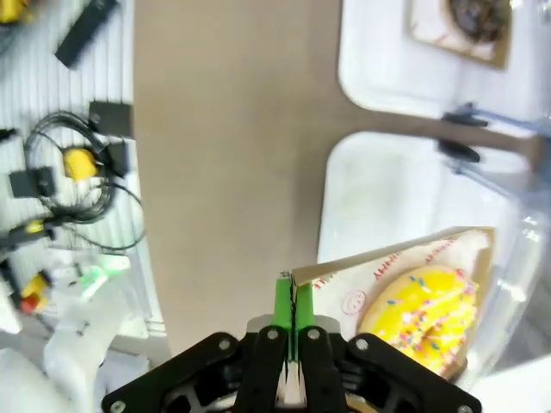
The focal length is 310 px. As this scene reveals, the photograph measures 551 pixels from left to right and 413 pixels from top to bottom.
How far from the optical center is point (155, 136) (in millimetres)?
359

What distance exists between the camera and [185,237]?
16.35 inches

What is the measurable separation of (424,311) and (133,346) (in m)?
0.826

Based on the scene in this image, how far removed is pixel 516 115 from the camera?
32.9 centimetres

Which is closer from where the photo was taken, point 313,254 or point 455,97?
point 455,97

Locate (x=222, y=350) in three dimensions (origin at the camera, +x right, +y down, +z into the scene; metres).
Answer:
(-0.018, 0.045, 0.094)

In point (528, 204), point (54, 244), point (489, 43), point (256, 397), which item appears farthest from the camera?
point (54, 244)

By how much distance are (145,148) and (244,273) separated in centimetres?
21.9

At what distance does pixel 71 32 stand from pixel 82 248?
0.440 meters

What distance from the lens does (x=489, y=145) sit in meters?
0.351

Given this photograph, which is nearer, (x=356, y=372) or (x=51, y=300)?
(x=356, y=372)

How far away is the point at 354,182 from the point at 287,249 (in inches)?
4.98

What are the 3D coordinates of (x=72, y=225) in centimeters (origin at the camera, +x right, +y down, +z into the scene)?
(-43.0, 2.6, 56.3)

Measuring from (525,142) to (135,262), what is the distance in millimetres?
744

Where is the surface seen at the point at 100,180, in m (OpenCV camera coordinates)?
(-0.330, -0.063, 0.519)

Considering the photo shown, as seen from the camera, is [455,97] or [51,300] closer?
[455,97]

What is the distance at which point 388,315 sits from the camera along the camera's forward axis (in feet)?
0.508

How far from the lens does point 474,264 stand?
0.176m

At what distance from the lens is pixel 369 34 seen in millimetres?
302

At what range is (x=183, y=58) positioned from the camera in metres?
0.321

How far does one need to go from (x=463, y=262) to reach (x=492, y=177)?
0.281 m

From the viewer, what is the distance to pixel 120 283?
607 millimetres

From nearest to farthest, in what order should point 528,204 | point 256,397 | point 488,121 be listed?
point 256,397, point 488,121, point 528,204
